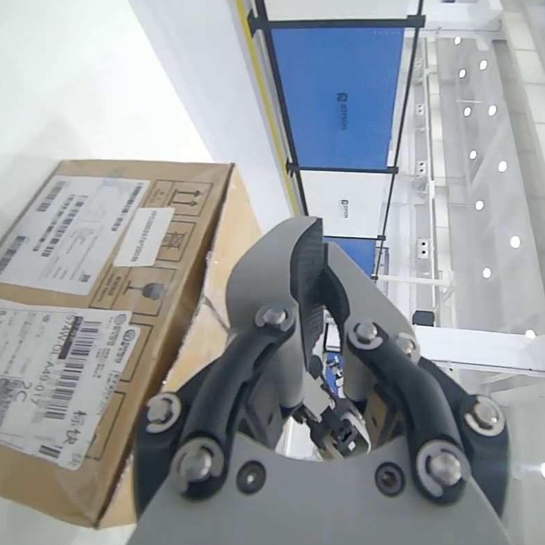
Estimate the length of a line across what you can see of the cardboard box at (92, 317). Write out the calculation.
Actual size ≈ 23.0 cm
Endpoints: (0, 495), (173, 163)
Apparent size = √((173 − 0)² + (495 − 163)²) = 374 px
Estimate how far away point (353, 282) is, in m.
0.110
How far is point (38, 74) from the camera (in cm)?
25.6
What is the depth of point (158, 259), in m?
0.220
